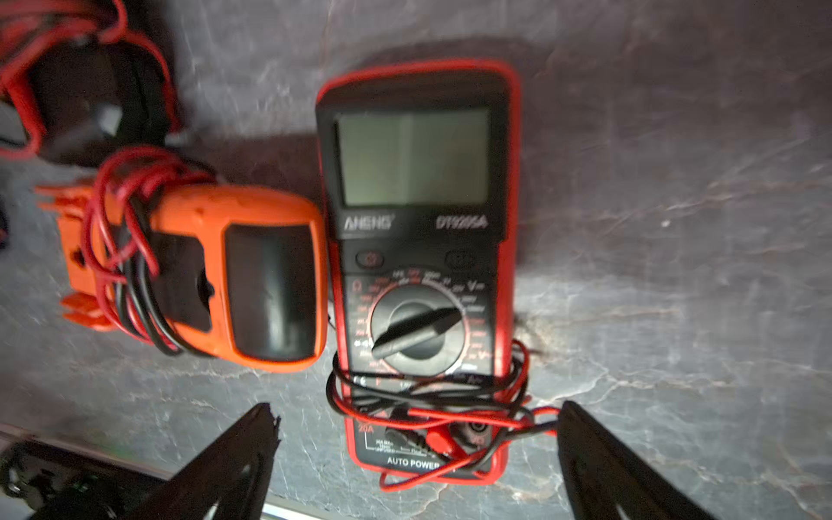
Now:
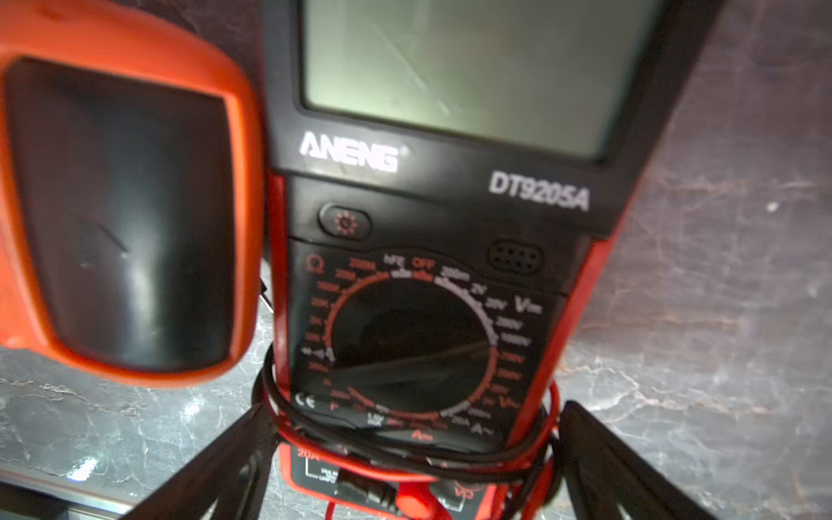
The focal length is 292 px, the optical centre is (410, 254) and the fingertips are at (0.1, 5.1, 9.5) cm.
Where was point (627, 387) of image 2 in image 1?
[598, 372]
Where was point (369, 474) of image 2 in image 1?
[405, 427]
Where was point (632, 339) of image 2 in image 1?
[591, 332]
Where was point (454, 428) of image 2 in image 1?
[456, 382]
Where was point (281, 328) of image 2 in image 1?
[342, 332]
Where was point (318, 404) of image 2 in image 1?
[368, 382]
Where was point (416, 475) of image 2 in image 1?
[436, 416]
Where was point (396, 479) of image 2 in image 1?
[424, 426]
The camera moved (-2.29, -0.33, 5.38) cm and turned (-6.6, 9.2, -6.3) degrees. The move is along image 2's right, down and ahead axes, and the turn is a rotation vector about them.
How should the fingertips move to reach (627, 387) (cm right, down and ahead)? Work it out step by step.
Match in image 1: (598, 372)
Lens distortion: small
Without the rotation = (598, 372) rotated by (6.6, -9.2, 6.3) degrees = (521, 342)
Shift in x = 521 - 627 = -106 px
Pixels from centre = 521 - 410 = 111 px
Depth = (focal length × move right - pixels from centre × move ahead) / shift = (292 × (-2.29) - 111 × 5.38) / (-106) = (-668.68 - 597.18) / (-106) = -1265.86 / (-106) = 11.9 cm
Right of the camera ≈ 8.8 cm
Down from the camera ≈ 5.1 cm
From the fingertips = (right, down, depth) - fingertips = (8.8, 5.1, 11.9) - (0.1, 5.1, 9.5) = (8.7, 0.0, 2.4) cm
Between the fingers? no
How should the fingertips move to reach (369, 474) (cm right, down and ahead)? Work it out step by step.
Match in image 1: (405, 427)
Lens distortion: small
Without the rotation = (405, 427) rotated by (6.6, -9.2, 6.3) degrees = (343, 383)
Shift in y = 383 - 474 = -91 px
Pixels from centre = 383 - 254 = 129 px
Depth = (focal length × move down - pixels from centre × move ahead) / shift = (292 × (-0.33) - 129 × 5.38) / (-91) = (-96.36 - 694.02) / (-91) = -790.38 / (-91) = 8.7 cm
Right of the camera ≈ -1.2 cm
Down from the camera ≈ 6.1 cm
From the fingertips = (right, down, depth) - fingertips = (-1.2, 6.1, 8.7) - (0.1, 5.1, 9.5) = (-1.3, 1.0, -0.8) cm
Between the fingers? yes
